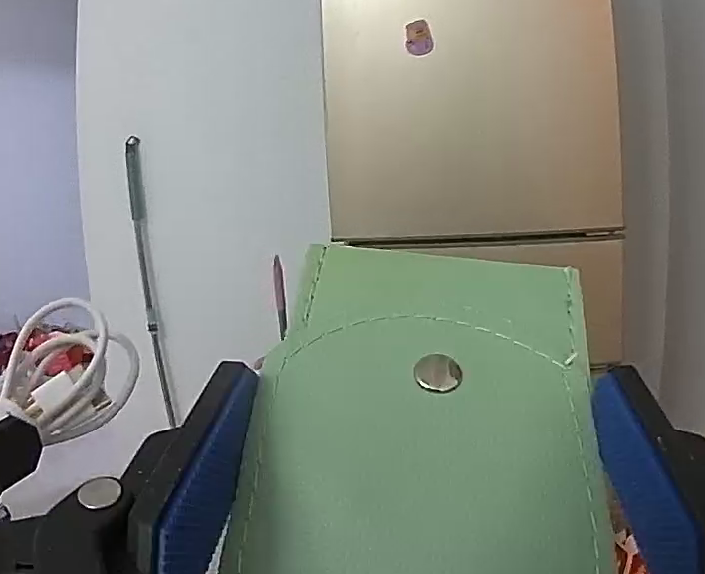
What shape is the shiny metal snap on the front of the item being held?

Round

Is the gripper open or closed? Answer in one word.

Open

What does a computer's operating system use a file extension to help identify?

The file's type

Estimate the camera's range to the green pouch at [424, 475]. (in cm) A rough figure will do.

11

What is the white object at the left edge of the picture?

It is a coiled white cable.

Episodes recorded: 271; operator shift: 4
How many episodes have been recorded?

271 episodes

